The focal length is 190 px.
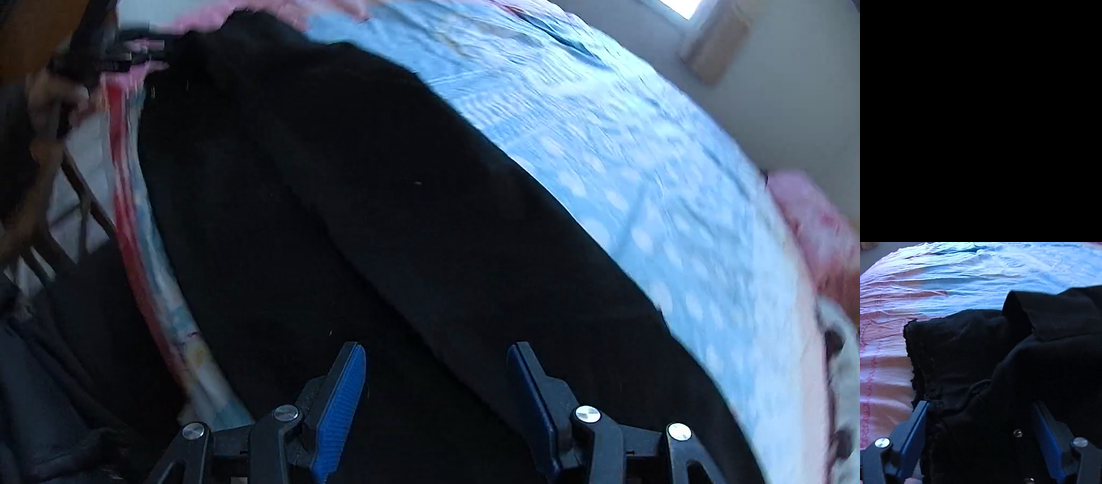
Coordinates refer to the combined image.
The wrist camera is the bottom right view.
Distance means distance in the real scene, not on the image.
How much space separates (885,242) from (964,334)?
2.26 metres

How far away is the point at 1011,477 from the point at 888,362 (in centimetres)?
16.3

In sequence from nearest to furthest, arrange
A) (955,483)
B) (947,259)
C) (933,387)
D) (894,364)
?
(955,483), (933,387), (894,364), (947,259)

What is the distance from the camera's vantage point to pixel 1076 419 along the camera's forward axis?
0.405 ft

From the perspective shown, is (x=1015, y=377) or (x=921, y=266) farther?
(x=921, y=266)

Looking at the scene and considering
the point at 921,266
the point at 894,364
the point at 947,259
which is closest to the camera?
the point at 894,364

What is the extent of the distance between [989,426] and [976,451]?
1.9 cm

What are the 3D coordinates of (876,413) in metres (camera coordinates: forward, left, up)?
(0.152, 0.094, -0.047)

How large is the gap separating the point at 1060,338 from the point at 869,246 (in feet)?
7.48

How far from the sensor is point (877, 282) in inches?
14.42

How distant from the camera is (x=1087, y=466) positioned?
0.185 feet

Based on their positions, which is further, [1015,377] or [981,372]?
[981,372]

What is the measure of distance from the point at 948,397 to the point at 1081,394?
98 millimetres

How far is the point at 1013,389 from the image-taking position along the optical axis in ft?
0.38

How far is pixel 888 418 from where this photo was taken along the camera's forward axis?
0.15 meters

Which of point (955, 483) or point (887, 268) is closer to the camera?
point (955, 483)

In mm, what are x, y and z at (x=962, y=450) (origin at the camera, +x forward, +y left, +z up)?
(111, 11, -54)

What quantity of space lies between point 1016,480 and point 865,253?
2420 mm

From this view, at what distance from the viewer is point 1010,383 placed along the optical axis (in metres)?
0.12

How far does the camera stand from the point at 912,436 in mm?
81

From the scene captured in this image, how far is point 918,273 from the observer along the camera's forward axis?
42.0 centimetres

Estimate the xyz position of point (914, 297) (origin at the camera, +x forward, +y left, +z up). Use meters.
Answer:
(0.318, 0.119, 0.117)

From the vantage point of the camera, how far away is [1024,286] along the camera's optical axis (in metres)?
0.35
